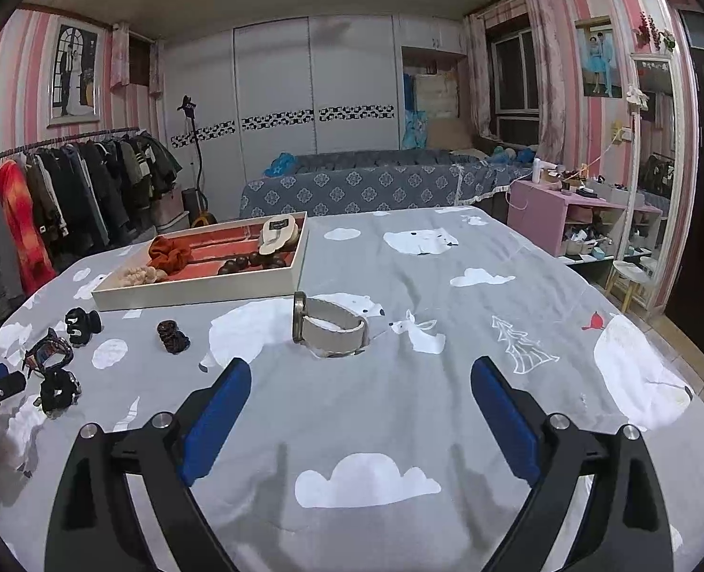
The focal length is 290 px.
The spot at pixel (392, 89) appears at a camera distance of two hundred ninety-three centimetres.
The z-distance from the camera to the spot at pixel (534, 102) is two hundred seven centimetres.
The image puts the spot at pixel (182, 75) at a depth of two hundred forty-five centimetres.
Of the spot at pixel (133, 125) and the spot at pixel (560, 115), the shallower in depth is the spot at pixel (560, 115).
